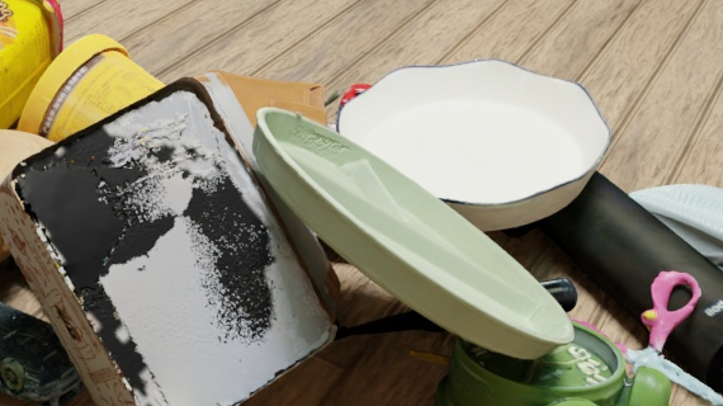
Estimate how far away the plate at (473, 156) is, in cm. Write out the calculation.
Endpoints: (338, 131), (610, 131)
Real size ≈ 21.3 cm
Size in the image = 610 − 338 = 272 px
Focal length ≈ 1160 px
Depth = focal length × real size / size in the image = 1160 × 21.3 / 272 = 90.8 cm
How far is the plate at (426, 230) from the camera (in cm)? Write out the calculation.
Endpoints: (256, 120), (568, 343)
Real size ≈ 23.1 cm
Size in the image = √((568 − 256)² + (343 − 120)²) = 384 px
Depth = focal length × real size / size in the image = 1160 × 23.1 / 384 = 69.8 cm
